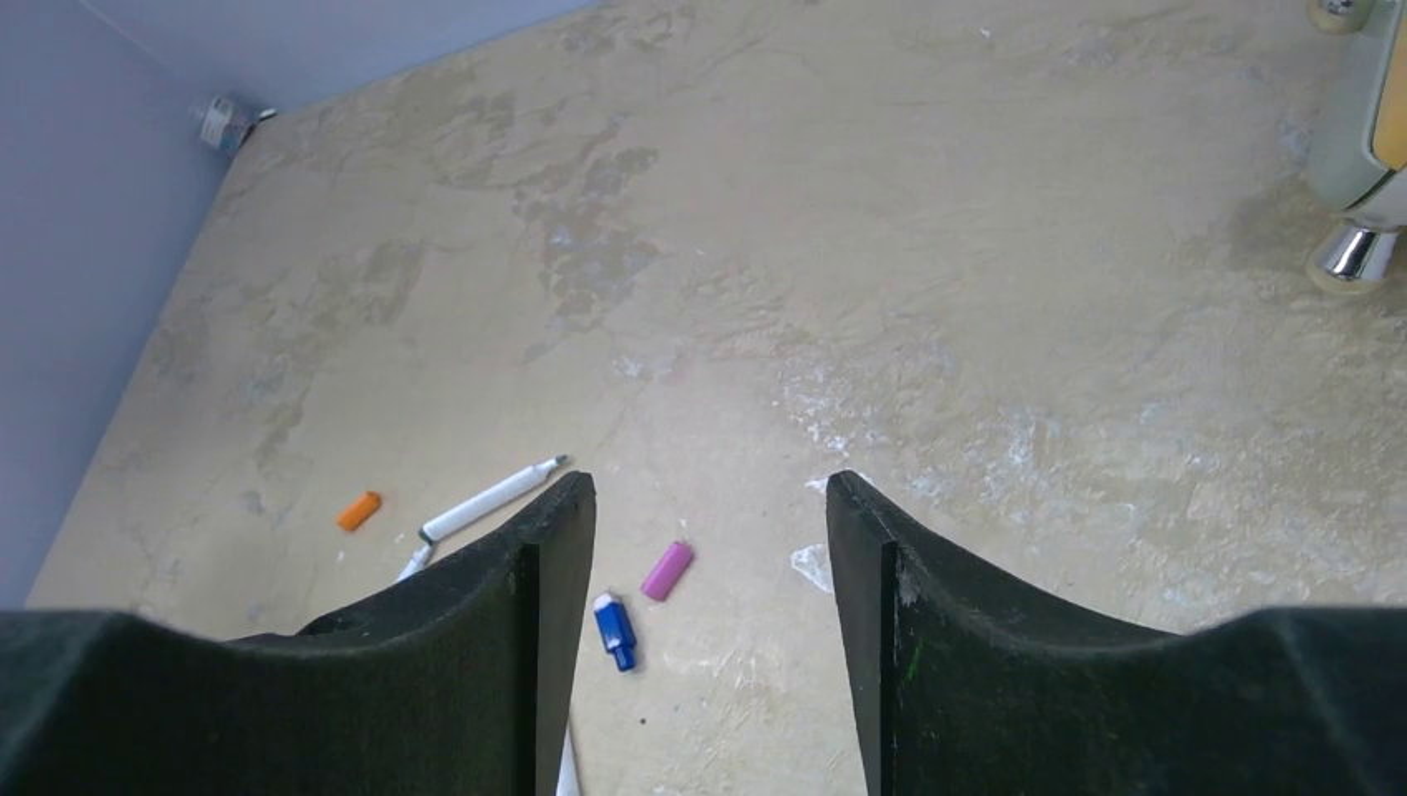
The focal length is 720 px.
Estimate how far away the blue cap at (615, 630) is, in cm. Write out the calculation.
True span ≈ 4.0 cm
Opposite edges: (604, 592), (628, 670)
Apparent span = √((628 - 604)² + (670 - 592)²) = 82 px
Distance from the camera = focal length · true span / apparent span = 720 · 4.0 / 82 = 35.1 cm
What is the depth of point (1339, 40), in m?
0.322
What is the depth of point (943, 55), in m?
0.417
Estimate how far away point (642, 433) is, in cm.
41.0
